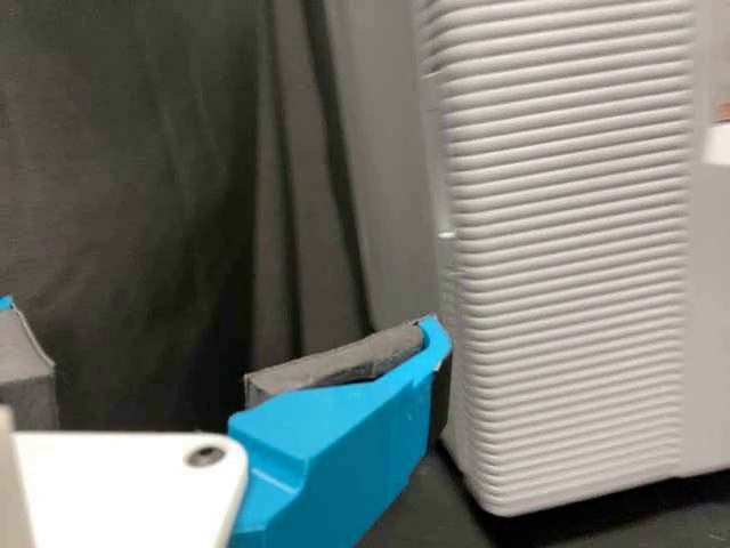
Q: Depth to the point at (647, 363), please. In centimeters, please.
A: 29.7
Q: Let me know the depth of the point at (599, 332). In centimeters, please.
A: 28.7
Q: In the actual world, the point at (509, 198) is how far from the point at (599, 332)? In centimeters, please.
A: 9.6
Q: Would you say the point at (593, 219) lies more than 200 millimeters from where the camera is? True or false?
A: true
